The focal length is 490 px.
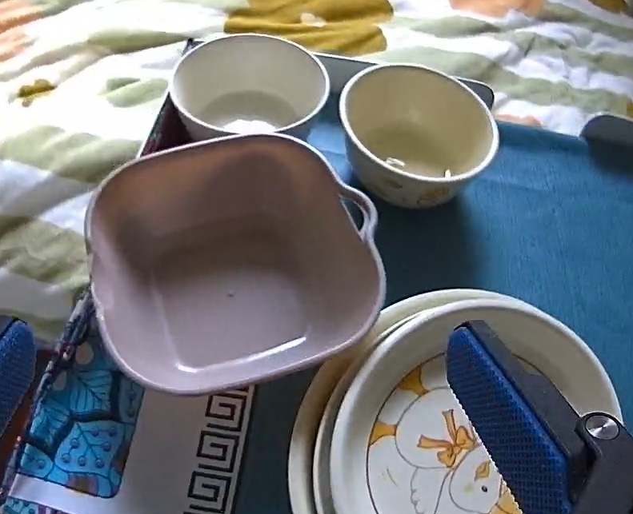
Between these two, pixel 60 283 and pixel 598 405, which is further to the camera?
pixel 60 283

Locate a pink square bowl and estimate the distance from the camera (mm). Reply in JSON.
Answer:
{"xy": [235, 268], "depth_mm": 332}

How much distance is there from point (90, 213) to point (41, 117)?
475mm

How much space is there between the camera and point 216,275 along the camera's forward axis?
32.8 centimetres

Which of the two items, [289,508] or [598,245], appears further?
[598,245]

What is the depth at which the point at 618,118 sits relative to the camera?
1.370 feet

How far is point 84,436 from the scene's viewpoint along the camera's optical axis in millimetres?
264

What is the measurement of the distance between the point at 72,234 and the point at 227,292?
34.2 centimetres

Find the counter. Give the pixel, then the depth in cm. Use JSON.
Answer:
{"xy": [563, 237], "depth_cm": 38.2}

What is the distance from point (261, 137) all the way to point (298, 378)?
155 millimetres

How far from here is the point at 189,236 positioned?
0.333 meters

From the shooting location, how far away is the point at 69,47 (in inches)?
27.36

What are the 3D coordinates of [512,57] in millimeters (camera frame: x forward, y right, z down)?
(815, 378, -352)

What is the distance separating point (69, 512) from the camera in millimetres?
236

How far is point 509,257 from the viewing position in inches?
14.41

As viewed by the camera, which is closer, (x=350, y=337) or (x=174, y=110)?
(x=350, y=337)

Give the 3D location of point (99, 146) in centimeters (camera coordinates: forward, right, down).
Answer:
(58.4, -28.0, -14.0)

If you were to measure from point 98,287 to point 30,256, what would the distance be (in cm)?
38.4

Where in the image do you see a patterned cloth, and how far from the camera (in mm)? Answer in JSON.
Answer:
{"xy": [130, 489], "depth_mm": 252}

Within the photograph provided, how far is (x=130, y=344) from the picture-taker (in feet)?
0.833
